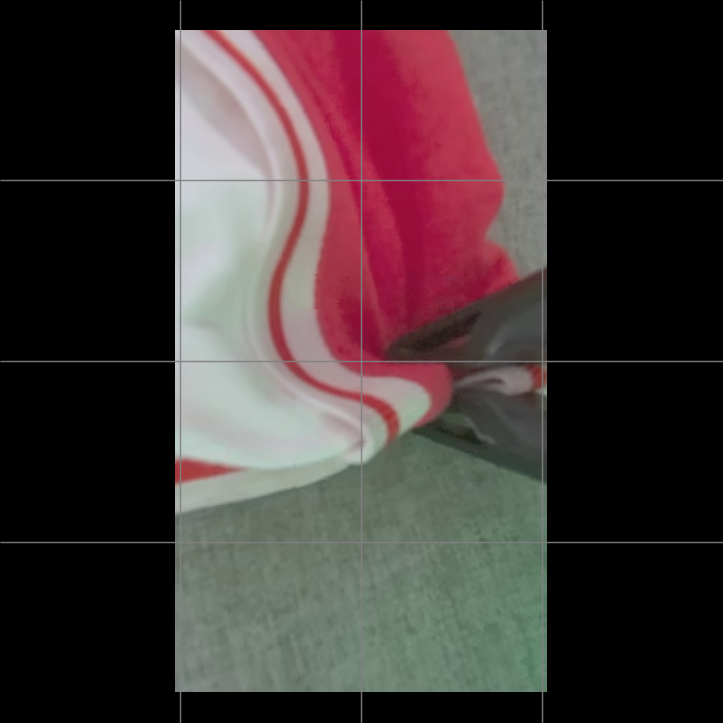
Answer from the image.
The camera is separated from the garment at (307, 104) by 3.7 inches.
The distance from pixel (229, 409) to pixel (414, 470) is 1.3 inches.
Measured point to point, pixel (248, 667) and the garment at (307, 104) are 3.8 inches apart.
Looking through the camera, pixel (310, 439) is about 3.1 inches away.
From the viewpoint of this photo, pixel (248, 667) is 3.1 inches away.
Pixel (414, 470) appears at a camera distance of 3.5 inches.
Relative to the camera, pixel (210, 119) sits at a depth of 3.5 inches.
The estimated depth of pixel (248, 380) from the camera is 3.1 inches.
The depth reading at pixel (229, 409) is 3.0 inches.
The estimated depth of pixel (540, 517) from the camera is 3.7 inches.
